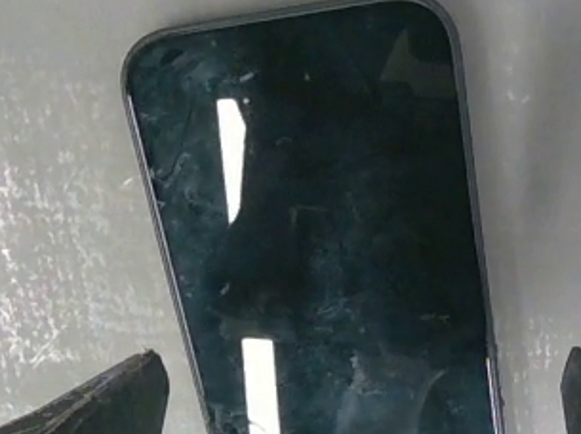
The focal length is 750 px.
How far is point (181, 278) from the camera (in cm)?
17.2
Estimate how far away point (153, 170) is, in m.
0.164
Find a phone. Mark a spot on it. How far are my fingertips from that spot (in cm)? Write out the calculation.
Where the fingertips would meet: at (363, 372), depth ≈ 14.9 cm
Phone: at (303, 151), depth ≈ 15.9 cm
Ahead = object depth - fingertip depth = 15.9 - 14.9 = 1.0 cm
Right of the fingertips ≈ -1.3 cm
Down from the fingertips ≈ -4.6 cm
Straight-line distance = √(ahead² + right² + down²) = √(1.0² + (-1.3)² + (-4.6)²) = 4.9 cm
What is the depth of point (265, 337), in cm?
17.5
